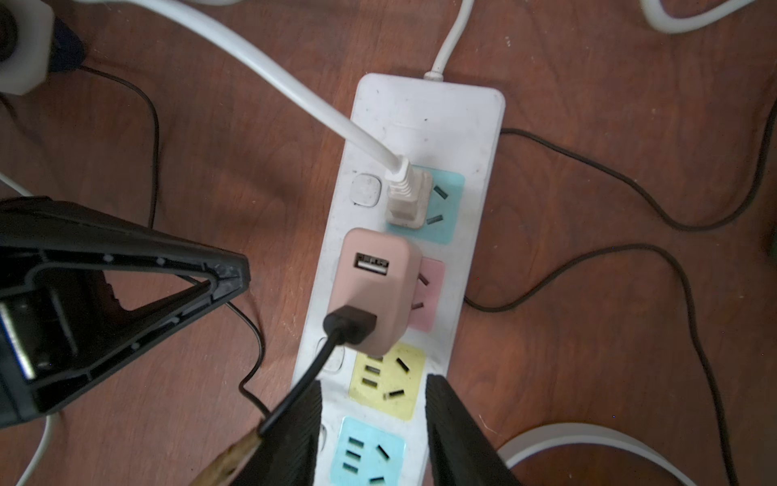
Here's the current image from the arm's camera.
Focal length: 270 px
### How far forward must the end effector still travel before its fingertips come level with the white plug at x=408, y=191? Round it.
5 centimeters.

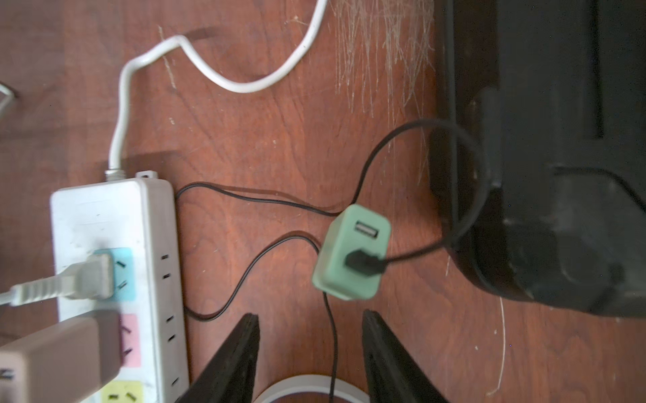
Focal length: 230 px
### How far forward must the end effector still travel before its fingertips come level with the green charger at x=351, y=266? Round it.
1 centimeter.

